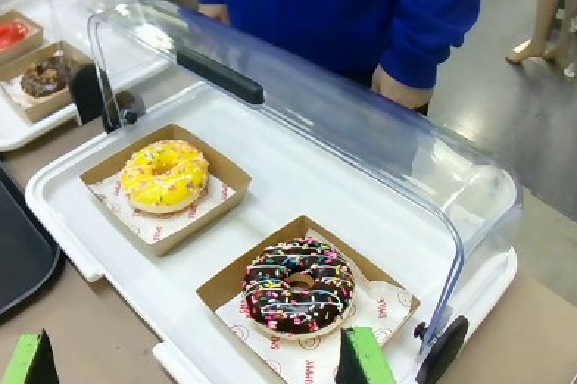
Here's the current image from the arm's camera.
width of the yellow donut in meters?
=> 0.088m.
